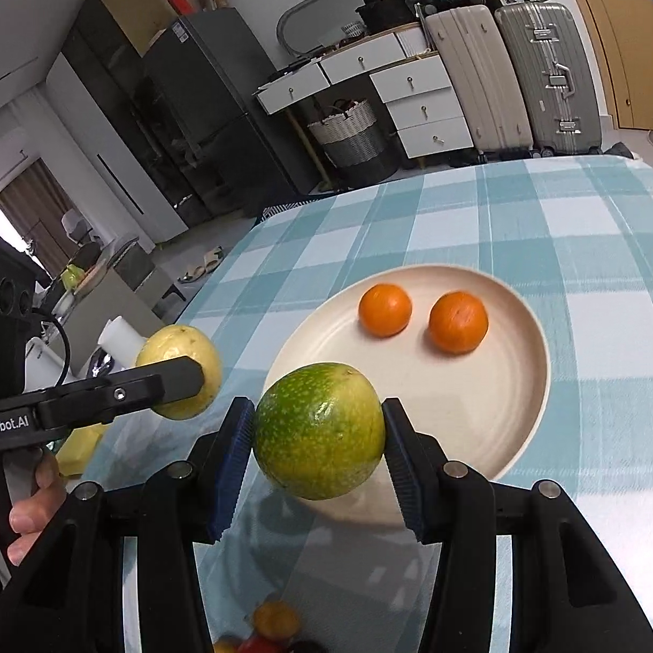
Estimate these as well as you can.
Q: Using top-left origin pixel coordinates, which of the large yellow-green fruit at <320, 431> or the small orange at <385, 308> has the minimum vertical coordinate?
[A] the large yellow-green fruit [B] the small orange
A: [B] the small orange
Q: Splitting the image down the middle, would the left piece hold more or less of the cream plate at <483, 400> than the right piece?
[A] more [B] less
A: [B] less
Q: If you crop this photo a little at a time from the top edge, which of the large yellow-green fruit at <320, 431> or the small orange at <385, 308> gets cut off first?
[A] the small orange [B] the large yellow-green fruit
A: [A] the small orange
